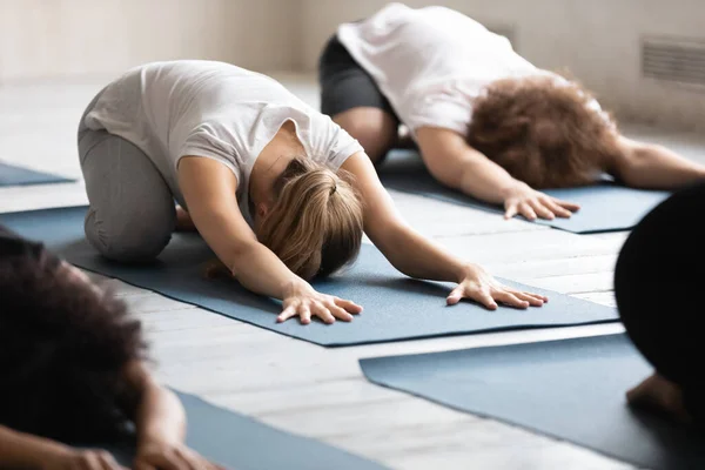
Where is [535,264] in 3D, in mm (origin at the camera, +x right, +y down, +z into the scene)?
(479, 78, 4402)

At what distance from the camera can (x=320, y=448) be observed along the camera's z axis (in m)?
2.57

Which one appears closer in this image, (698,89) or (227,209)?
(227,209)

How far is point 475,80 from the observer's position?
6.01 meters

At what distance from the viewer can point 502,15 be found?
32.3ft

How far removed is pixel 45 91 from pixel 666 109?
4.06 meters

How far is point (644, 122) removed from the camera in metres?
8.37

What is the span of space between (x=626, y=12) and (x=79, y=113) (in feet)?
9.50

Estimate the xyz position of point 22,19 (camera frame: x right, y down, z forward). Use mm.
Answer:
(-2211, -1447, 11273)

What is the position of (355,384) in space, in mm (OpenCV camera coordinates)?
(5, 270, 3028)

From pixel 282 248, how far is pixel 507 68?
255 centimetres

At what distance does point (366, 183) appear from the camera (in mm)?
4045

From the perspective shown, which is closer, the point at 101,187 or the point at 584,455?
the point at 584,455

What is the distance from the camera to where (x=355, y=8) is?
38.4ft

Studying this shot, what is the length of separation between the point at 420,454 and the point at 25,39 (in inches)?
364

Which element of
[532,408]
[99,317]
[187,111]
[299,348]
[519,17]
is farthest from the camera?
[519,17]

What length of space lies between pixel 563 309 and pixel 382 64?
9.29 ft

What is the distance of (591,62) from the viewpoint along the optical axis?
889 cm

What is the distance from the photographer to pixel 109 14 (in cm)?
1164

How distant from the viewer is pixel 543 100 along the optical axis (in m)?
5.59

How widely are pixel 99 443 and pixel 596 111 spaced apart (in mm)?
3491

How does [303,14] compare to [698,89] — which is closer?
[698,89]

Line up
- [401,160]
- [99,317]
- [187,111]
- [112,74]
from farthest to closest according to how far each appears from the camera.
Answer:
1. [112,74]
2. [401,160]
3. [187,111]
4. [99,317]
